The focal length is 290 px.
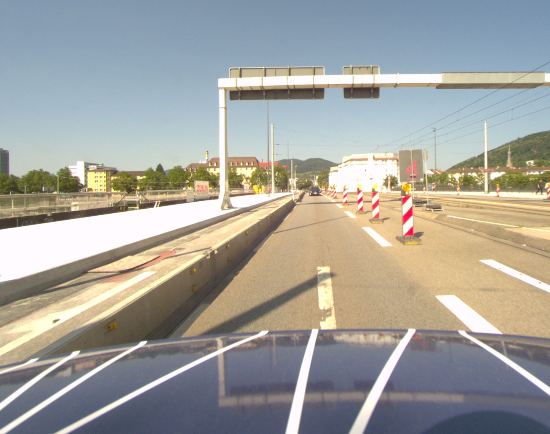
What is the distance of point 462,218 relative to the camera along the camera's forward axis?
9927mm

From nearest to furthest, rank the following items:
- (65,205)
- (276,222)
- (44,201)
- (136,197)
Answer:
(276,222)
(44,201)
(65,205)
(136,197)

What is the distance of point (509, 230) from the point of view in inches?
287

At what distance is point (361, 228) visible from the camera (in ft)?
32.8

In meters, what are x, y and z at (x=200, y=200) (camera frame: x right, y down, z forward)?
(-6.61, -1.60, 27.55)

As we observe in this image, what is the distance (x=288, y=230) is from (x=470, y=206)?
1053 cm

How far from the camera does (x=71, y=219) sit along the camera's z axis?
46.2ft

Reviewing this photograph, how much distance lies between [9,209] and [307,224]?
10560 mm

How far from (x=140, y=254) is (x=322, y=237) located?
16.5 ft

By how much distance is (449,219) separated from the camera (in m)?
10.0

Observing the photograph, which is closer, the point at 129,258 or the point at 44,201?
the point at 129,258

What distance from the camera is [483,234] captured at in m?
7.37

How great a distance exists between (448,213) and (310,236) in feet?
23.9

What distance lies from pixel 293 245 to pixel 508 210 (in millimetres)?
11105

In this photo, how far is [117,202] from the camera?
661 inches

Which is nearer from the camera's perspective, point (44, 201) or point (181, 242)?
point (181, 242)

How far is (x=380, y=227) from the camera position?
10.1m

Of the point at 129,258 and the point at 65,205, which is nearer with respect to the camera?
the point at 129,258

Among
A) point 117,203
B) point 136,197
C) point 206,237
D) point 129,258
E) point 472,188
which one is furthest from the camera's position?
point 472,188

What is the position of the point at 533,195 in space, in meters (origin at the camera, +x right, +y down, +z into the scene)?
(28.00, -2.17, 27.16)

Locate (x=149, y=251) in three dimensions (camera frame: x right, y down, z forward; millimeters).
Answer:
(-3354, 909, 8626)

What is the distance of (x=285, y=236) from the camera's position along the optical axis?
943 cm

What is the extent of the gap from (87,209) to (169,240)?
25.5 feet
